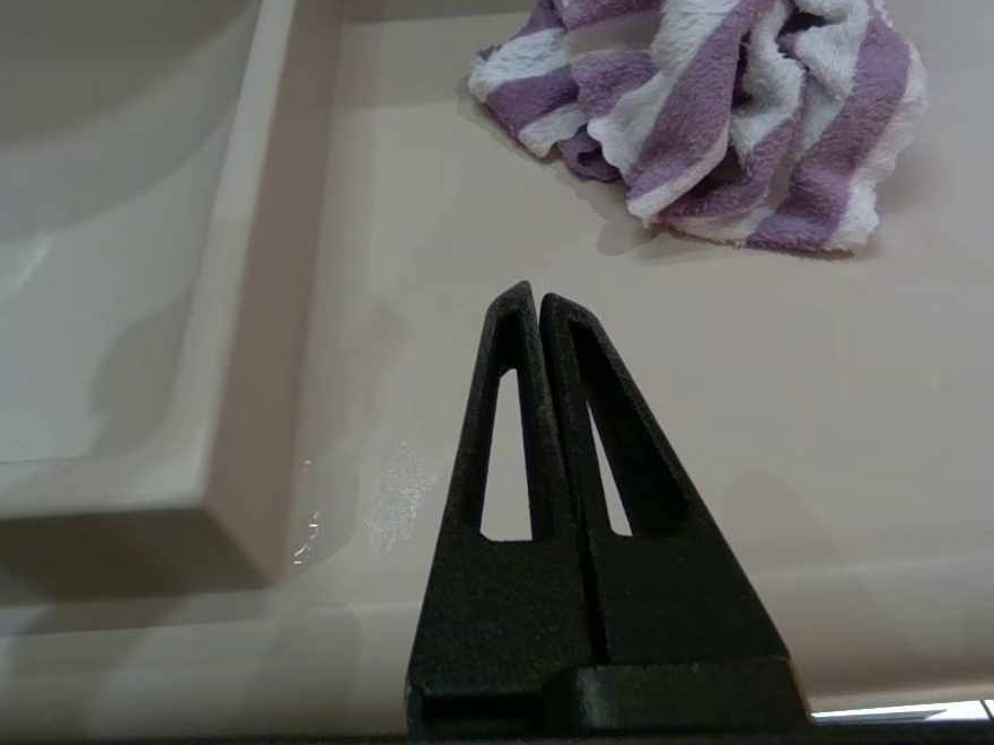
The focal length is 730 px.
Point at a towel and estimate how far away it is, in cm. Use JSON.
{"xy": [713, 113], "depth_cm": 23.9}
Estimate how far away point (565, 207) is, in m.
0.290
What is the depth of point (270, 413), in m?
0.228
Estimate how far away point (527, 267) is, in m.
0.275
